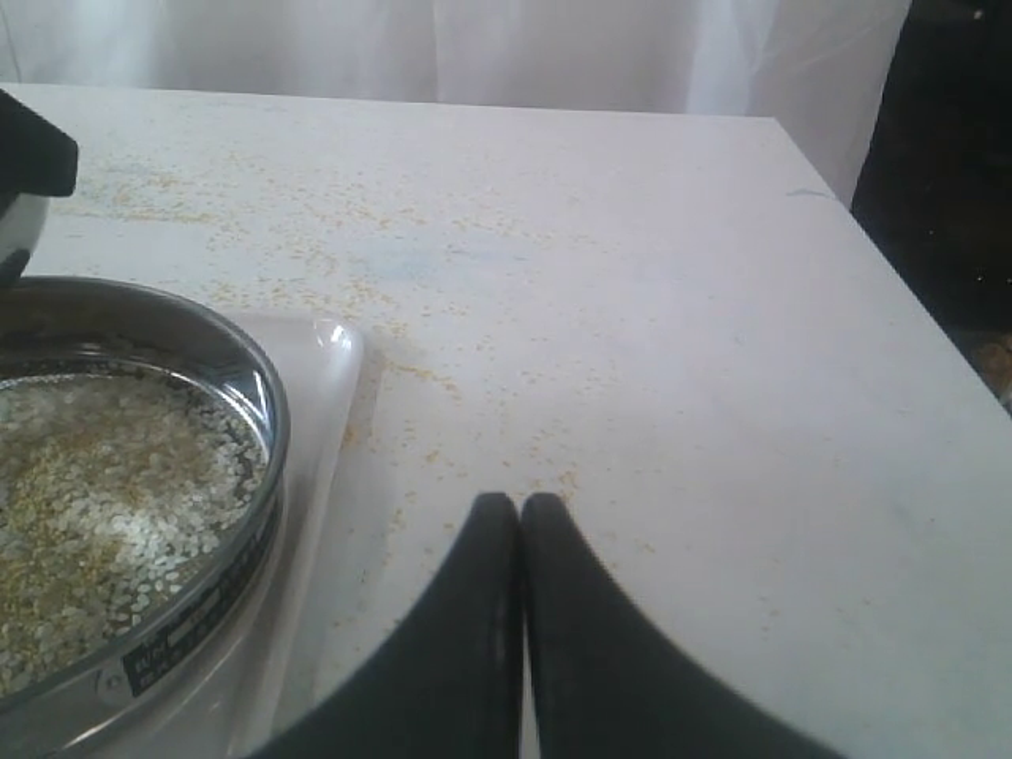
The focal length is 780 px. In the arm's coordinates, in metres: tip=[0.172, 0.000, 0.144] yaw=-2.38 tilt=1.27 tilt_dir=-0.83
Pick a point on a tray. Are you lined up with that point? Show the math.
Tray: at (324, 411)
Where the gripper would land, going straight down: below the picture
Error right in the picture ~ -0.070 m
Error up in the picture ~ 0.191 m
Picture right, in the arm's axes = (cos(yaw), sin(yaw)) = (cos(-2.38), sin(-2.38)) = (-0.724, -0.690)
Picture up, in the arm's axes = (-sin(yaw), cos(yaw)) = (0.690, -0.724)
Move = error right * picture right + error up * picture up = -0.070 * (-0.724, -0.690) + 0.191 * (0.690, -0.724) = (0.182, -0.090) m
New position = tip + move = (0.172, 0.000) + (0.182, -0.090) = (0.354, -0.090) m
Length of the move = sqrt(0.182**2 + (-0.090)**2) = 0.203 m
Lined up (within 0.02 m)? 0.203 >= 0.02, so no
